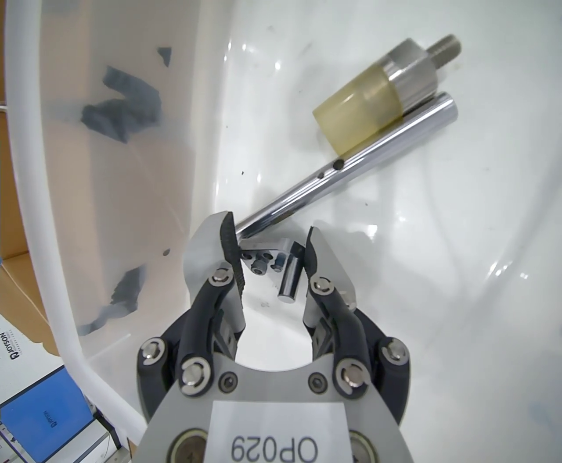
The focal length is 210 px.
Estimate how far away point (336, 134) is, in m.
0.098
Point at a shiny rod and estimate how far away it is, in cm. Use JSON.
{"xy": [437, 113], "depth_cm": 8.4}
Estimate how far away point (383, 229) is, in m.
0.115
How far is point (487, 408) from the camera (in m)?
0.113
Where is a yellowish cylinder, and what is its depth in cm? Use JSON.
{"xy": [367, 103], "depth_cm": 8.7}
